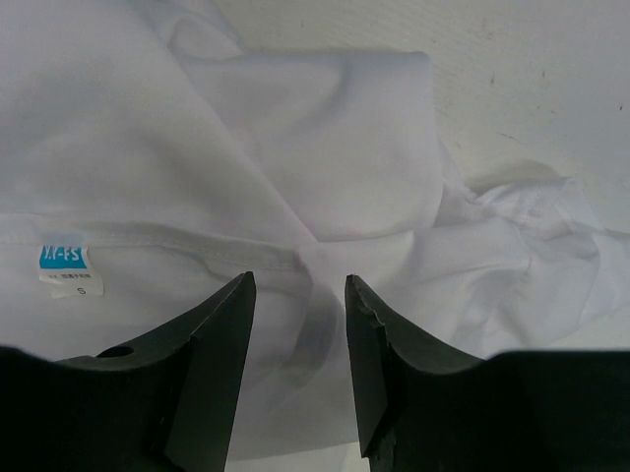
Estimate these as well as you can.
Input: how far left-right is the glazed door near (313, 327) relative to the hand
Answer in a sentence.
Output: I don't see the glazed door anywhere in the frame.
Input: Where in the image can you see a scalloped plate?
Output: This photo doesn't show any scalloped plate.
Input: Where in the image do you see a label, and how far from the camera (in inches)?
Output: (60, 259), 5.9 inches
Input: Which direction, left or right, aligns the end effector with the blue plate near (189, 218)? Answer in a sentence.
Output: I'd need a view that shows the blue plate, and this one doesn't.
